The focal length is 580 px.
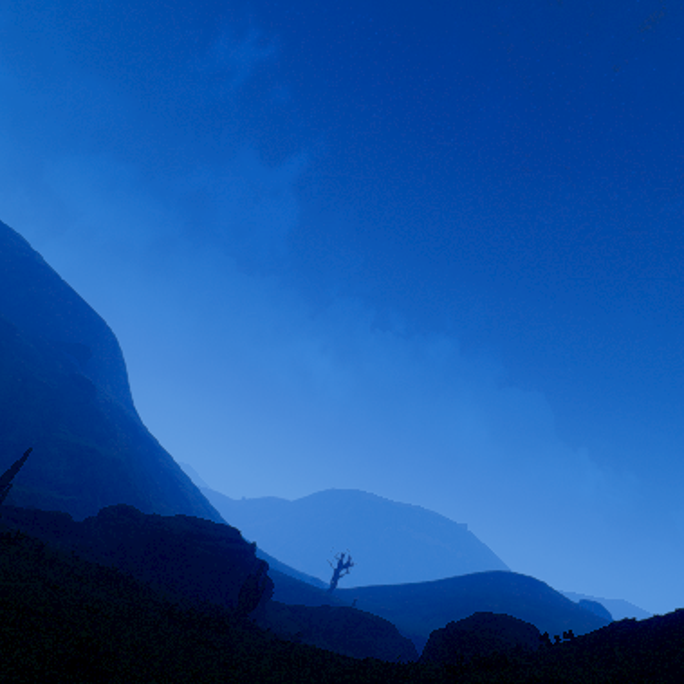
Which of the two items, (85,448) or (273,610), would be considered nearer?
(273,610)

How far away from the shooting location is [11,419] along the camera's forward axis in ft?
254

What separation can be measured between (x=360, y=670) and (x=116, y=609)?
19.6 feet

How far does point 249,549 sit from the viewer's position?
47.2m

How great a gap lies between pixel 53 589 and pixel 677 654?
13.4 meters

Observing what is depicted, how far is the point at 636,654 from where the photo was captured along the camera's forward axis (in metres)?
12.9

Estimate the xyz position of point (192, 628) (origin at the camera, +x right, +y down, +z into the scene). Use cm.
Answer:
(-388, 749, 1716)

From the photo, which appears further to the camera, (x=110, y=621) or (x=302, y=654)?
(x=302, y=654)

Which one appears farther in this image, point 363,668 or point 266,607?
point 266,607

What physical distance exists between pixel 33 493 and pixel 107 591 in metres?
54.5

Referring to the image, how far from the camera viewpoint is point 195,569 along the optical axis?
142ft

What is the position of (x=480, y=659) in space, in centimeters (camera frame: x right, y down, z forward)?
(318, 694, 1378)

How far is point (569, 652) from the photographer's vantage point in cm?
1457

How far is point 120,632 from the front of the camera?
12.0 meters

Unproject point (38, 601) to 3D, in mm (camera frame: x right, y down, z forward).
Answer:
(-5409, 4575, 11815)

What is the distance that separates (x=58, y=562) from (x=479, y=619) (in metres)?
19.3

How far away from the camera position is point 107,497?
77.1 metres

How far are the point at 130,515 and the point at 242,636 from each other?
32.0m

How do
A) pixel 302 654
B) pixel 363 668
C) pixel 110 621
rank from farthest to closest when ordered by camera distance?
1. pixel 302 654
2. pixel 363 668
3. pixel 110 621

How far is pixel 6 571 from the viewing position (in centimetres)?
1454

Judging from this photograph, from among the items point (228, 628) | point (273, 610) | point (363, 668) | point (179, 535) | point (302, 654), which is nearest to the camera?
point (363, 668)

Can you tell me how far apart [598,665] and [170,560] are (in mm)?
35098

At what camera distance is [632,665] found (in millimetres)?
11514
